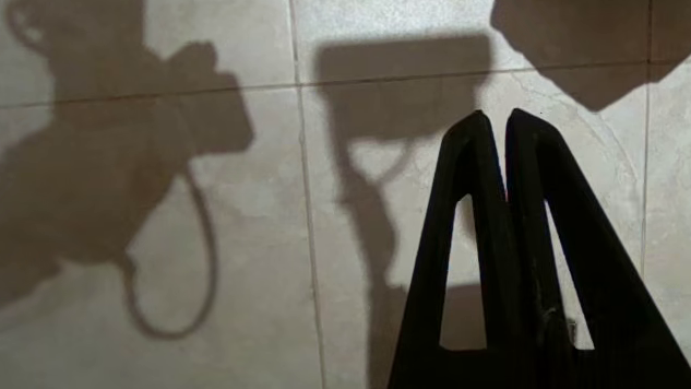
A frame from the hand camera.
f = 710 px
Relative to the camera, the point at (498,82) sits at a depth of 23.1 in.
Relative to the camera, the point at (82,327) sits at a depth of 24.0 in.
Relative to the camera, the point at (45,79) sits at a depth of 21.8 in.
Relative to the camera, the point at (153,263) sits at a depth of 23.7 in.
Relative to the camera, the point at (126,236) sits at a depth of 23.4 in.
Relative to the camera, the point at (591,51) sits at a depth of 23.1 in.
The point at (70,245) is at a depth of 23.3 in.
